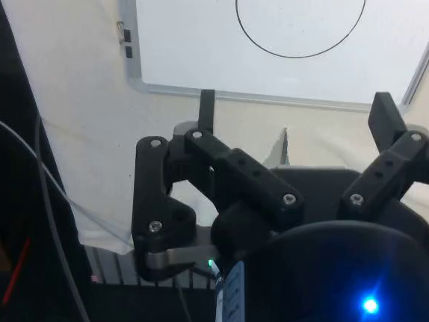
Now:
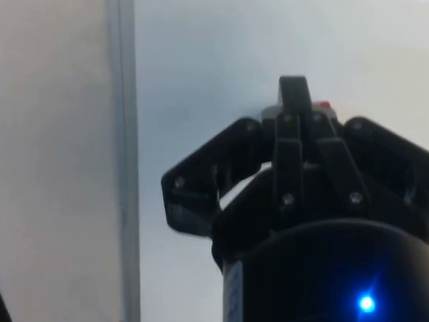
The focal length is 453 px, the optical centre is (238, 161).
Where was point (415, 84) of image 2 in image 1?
out of view
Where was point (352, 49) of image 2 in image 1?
out of view
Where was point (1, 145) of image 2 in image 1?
out of view
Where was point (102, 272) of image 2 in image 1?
out of view
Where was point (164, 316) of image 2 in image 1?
[159, 1]
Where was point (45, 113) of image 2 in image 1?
out of view
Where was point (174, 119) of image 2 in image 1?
out of view
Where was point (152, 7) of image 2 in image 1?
out of view
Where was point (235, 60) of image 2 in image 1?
out of view
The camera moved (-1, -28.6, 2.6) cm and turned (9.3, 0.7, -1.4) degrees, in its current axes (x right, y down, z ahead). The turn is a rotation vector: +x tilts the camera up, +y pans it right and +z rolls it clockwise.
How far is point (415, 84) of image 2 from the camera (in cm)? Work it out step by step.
In image 1: out of view, so can't triangulate
Depth ≈ 35.5 cm
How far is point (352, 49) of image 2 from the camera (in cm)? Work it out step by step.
In image 1: out of view, so can't triangulate
Depth ≈ 34.0 cm
